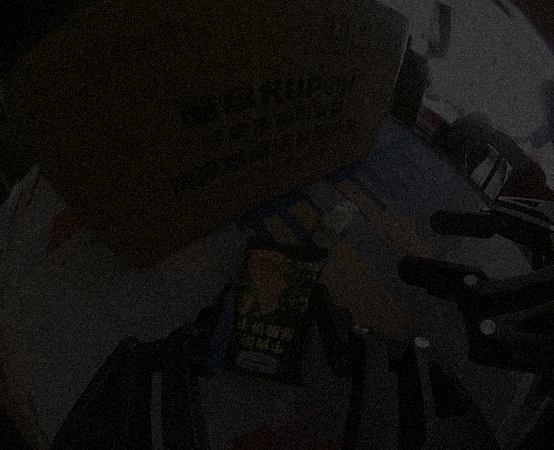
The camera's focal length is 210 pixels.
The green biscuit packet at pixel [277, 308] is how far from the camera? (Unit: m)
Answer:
That's 0.110 m.
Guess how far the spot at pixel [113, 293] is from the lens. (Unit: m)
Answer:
Roughly 0.119 m.
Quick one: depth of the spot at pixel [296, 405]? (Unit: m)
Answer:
Estimated at 0.090 m.
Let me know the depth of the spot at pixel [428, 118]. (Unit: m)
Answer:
Estimated at 1.253 m.
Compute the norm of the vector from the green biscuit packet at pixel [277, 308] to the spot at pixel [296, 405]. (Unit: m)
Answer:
The distance is about 0.060 m.
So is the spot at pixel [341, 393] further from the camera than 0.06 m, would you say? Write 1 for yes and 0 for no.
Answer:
1
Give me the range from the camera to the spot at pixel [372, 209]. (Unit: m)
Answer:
0.161 m, roughly.
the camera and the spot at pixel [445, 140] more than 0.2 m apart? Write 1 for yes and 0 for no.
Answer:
1
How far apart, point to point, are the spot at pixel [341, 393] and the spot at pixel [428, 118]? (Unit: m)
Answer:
That's roughly 2.035 m.
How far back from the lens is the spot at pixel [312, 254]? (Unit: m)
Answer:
About 0.129 m.
